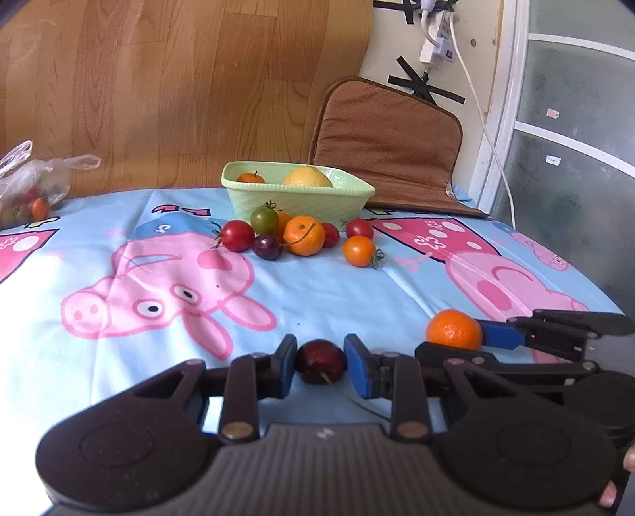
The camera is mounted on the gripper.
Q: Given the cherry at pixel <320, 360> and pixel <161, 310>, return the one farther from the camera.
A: Pixel <161, 310>
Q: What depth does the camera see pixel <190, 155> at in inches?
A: 17.7 inches
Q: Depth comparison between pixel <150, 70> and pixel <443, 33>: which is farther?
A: Pixel <443, 33>
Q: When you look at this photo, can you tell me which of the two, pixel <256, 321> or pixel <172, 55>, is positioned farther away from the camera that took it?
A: Pixel <172, 55>
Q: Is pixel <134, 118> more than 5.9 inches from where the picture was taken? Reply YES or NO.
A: YES
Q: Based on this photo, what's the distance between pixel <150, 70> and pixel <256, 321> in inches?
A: 18.0 inches
